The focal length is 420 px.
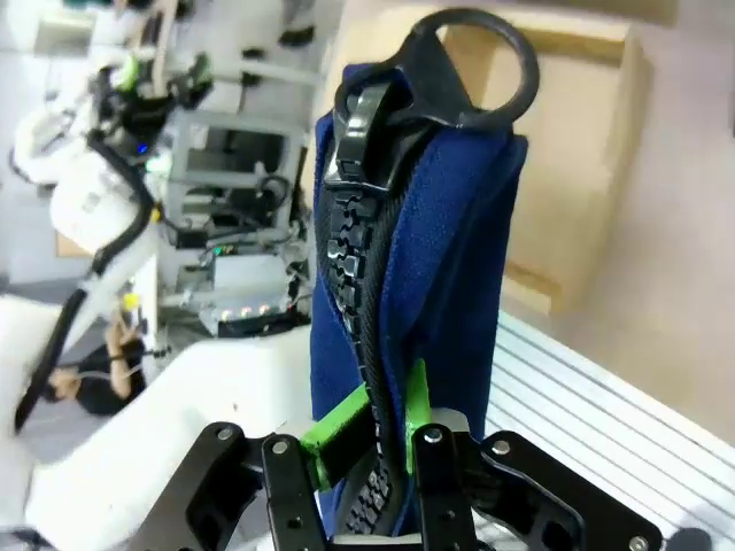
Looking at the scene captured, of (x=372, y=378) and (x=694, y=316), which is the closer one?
(x=372, y=378)

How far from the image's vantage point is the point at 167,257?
199.6 cm

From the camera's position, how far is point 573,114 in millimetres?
351

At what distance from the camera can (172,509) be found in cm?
8.4

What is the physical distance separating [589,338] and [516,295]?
100mm

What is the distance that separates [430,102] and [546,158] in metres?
0.325

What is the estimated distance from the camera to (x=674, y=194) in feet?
0.951

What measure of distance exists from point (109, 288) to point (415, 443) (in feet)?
1.786

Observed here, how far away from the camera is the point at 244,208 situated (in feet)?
7.000

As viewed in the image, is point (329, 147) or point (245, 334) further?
point (245, 334)

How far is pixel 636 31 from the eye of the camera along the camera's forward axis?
0.283m

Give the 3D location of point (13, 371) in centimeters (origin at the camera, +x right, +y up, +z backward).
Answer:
(-41.5, -10.0, -35.8)

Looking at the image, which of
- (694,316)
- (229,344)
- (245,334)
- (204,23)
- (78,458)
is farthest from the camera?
(204,23)

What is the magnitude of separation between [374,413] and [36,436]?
3.797 m

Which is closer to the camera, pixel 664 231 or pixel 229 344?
pixel 664 231

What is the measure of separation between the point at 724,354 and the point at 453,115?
339mm

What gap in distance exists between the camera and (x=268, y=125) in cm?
183.6

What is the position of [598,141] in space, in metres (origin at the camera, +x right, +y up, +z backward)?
(0.217, 0.135, -0.337)

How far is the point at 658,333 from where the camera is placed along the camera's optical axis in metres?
0.312

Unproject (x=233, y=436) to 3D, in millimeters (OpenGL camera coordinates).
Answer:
(-37, -42, -108)

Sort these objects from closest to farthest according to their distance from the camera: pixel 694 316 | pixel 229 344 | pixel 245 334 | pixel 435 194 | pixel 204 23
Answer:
pixel 435 194
pixel 694 316
pixel 229 344
pixel 245 334
pixel 204 23

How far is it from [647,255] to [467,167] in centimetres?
30.3

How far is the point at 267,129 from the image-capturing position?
1833mm
